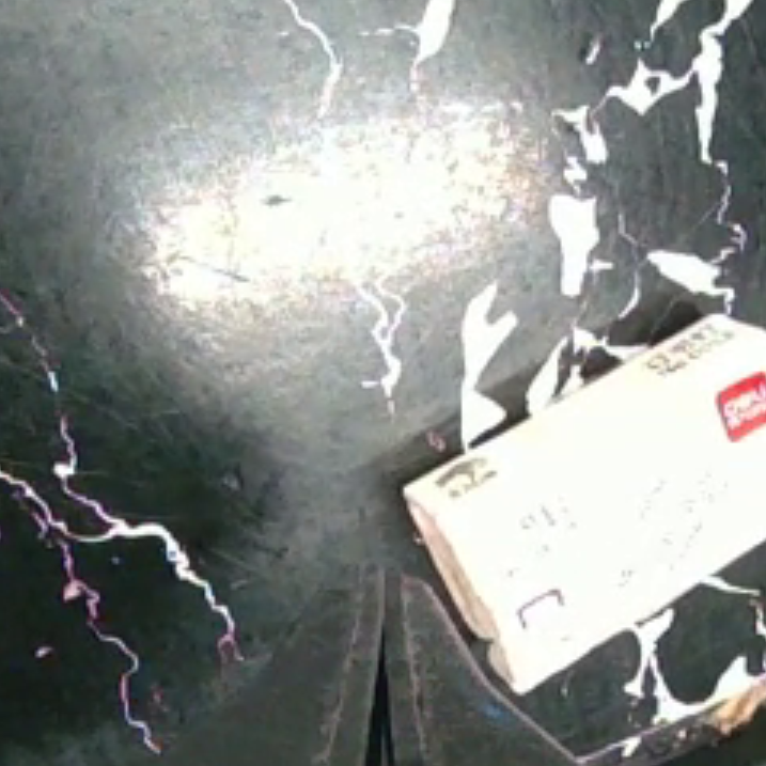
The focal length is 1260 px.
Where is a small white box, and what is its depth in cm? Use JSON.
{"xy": [572, 524], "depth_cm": 17.1}
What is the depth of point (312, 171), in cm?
16.1
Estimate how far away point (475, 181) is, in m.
0.169
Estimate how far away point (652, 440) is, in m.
0.172
